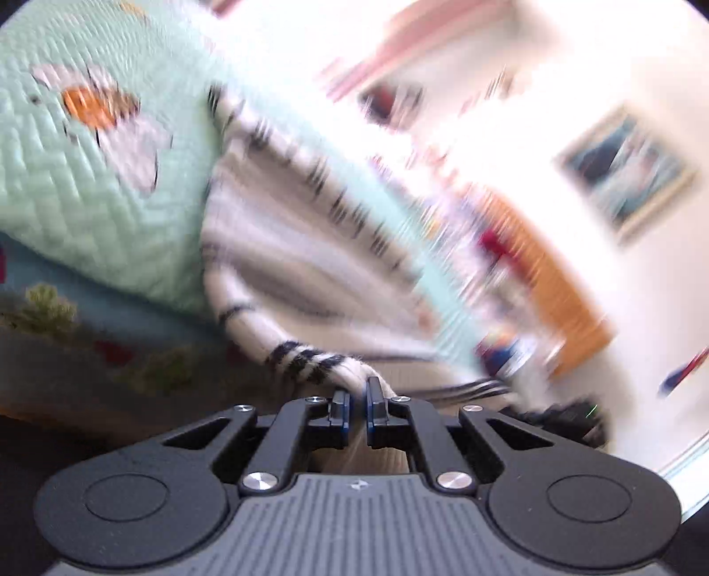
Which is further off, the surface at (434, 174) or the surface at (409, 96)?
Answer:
the surface at (409, 96)
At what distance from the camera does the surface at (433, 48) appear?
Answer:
around 2.20 m
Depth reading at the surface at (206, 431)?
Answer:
around 0.08 m
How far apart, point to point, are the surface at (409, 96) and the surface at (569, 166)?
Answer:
around 1.60 m
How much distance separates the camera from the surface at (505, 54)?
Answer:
around 2.17 m
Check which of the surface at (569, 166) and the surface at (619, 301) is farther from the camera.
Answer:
the surface at (569, 166)
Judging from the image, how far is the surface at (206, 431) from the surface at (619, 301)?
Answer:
around 2.02 m
